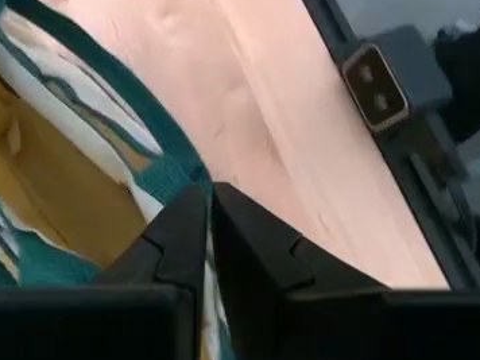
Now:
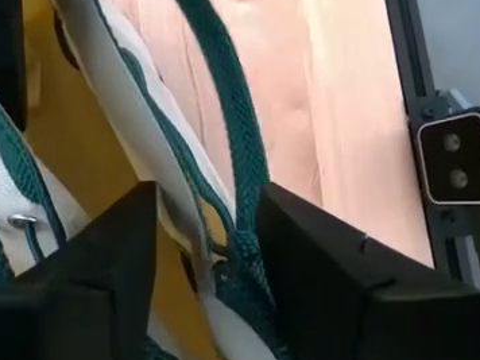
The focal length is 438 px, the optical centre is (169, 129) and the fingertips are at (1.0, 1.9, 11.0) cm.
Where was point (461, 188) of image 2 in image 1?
[385, 108]
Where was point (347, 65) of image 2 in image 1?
[270, 37]
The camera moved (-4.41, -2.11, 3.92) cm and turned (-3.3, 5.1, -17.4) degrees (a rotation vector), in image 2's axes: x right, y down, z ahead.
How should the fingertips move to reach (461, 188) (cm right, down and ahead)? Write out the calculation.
Same point in image 1: (385, 108)
Lens distortion: small
Without the rotation = (385, 108) rotated by (3.3, -5.1, 17.4) degrees = (339, 142)
Shift in x = 339 - 461 = -122 px
Pixels from centre = 339 - 169 = 170 px
Depth = (focal length * move right - pixels from centre * move ahead) / shift = (438 * (-4.41) - 170 * 3.92) / (-122) = (-1931.58 - 666.4) / (-122) = -2597.98 / (-122) = 21.3 cm
Right of the camera: about 14.4 cm
Down from the camera: about 2.9 cm
From the fingertips = (right, down, depth) - fingertips = (14.4, 2.9, 21.3) - (1.0, 1.9, 11.0) = (13.4, 1.0, 10.3) cm
Between the fingers? no
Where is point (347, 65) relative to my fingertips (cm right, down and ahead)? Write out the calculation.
Same point in image 1: (270, 37)
Lens distortion: small
Without the rotation = (270, 37) rotated by (3.3, -5.1, 17.4) degrees = (257, 41)
Shift in x = 257 - 347 = -90 px
Pixels from centre = 257 - 169 = 88 px
Depth = (focal length * move right - pixels from centre * move ahead) / shift = (438 * (-4.41) - 88 * 3.92) / (-90) = (-1931.58 - 344.96) / (-90) = -2276.54 / (-90) = 25.3 cm
Right of the camera = (x - centre x) * depth / focal length = (347 - 169) * 25.3 / 438 = 10.3 cm
Down from the camera = (y - centre y) * depth / focal length = (65 - 129) * 25.3 / 438 = -3.7 cm
From the fingertips = (right, down, depth) - fingertips = (10.3, -3.7, 25.3) - (1.0, 1.9, 11.0) = (9.3, -5.6, 14.3) cm
Between the fingers? no
